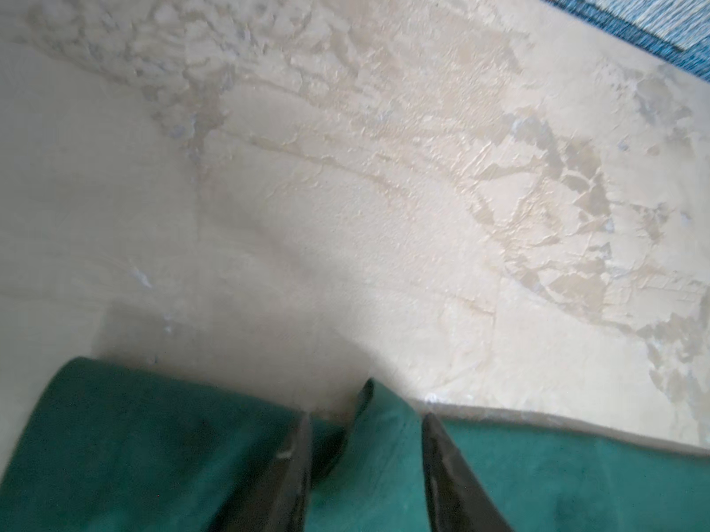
left/right distance from the fingertips to the green cloth near (139, 447)
Roughly is fine. Tell me briefly.
7 cm left or so.

